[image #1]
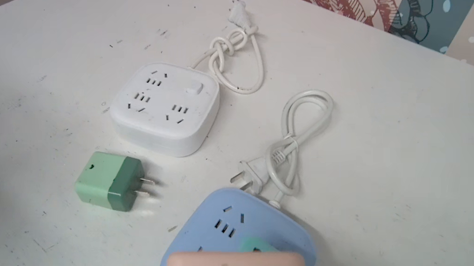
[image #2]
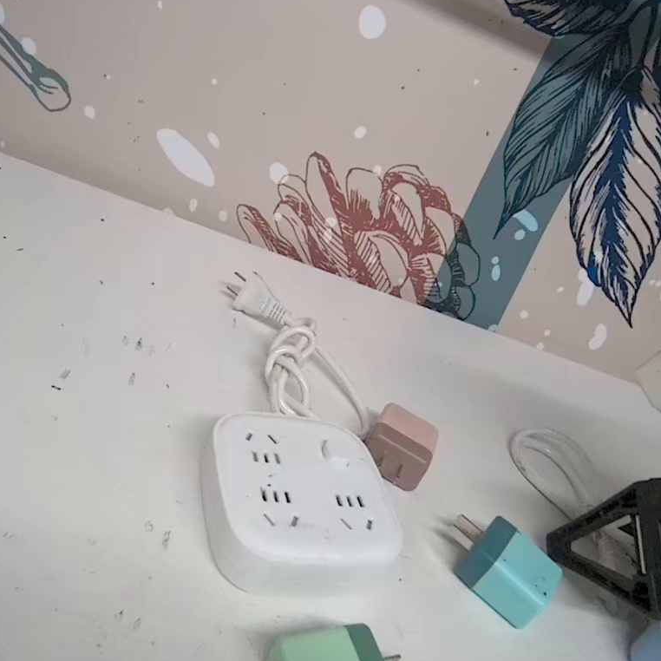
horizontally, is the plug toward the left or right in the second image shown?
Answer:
right
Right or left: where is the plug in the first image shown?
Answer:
left
